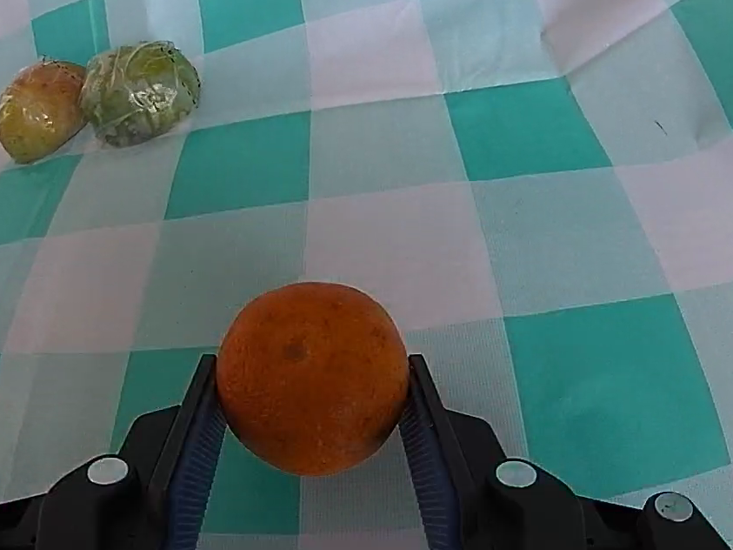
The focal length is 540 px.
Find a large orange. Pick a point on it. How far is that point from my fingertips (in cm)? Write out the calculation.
Where the fingertips would meet: pixel (316, 387), depth: about 12.9 cm
Large orange: pixel (310, 359), depth: about 10.1 cm
Ahead = object depth - fingertip depth = 10.1 - 12.9 = -2.8 cm
Right of the fingertips: about -0.1 cm
Down from the fingertips: about -1.4 cm
Total distance = sqrt(ahead^2 + right^2 + down^2) = sqrt((-2.8)^2 + (-0.1)^2 + (-1.4)^2) = 3.1 cm
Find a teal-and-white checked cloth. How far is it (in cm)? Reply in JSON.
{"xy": [620, 64], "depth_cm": 18.7}
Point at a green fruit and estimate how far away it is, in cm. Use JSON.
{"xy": [40, 108], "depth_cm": 24.4}
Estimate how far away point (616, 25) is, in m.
0.186
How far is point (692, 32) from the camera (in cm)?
15.9
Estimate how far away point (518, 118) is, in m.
0.200
